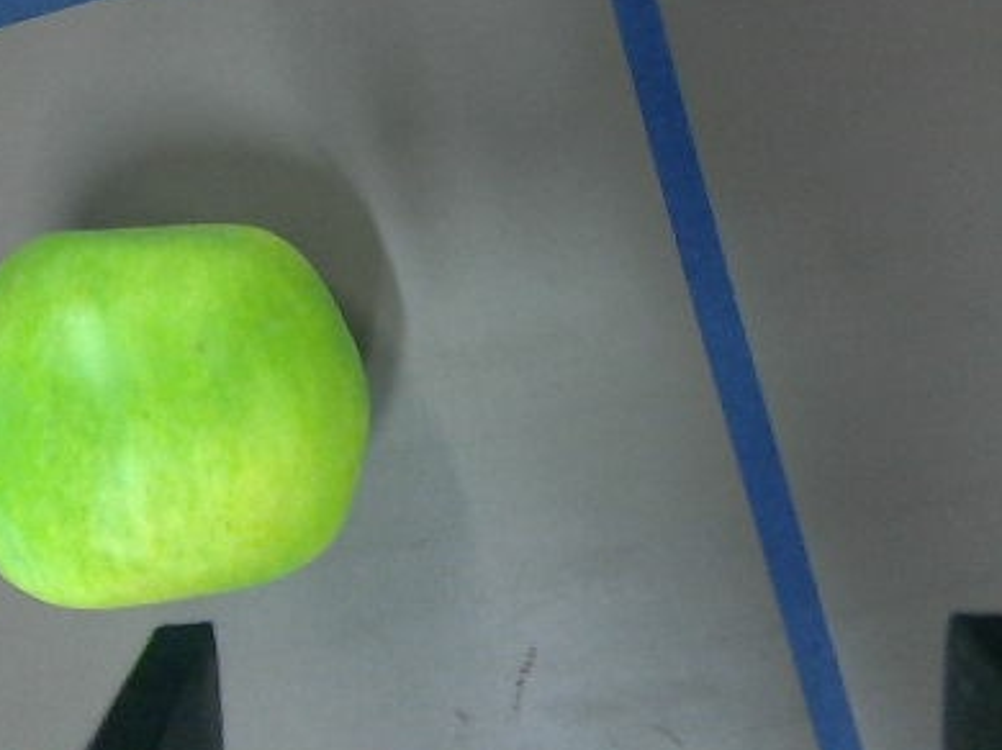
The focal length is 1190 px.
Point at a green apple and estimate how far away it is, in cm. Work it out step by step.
Location: (158, 386)
Edge pixels: (158, 229), (158, 602)
Apparent size = 602 - 229 = 373 px
Physical size ~ 6.8 cm
Distance from the camera = focal length * physical size / apparent size = 1190 * 6.8 / 373 = 21.7 cm
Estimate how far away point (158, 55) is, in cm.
27.3
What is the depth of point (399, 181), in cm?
27.4
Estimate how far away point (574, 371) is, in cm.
27.8
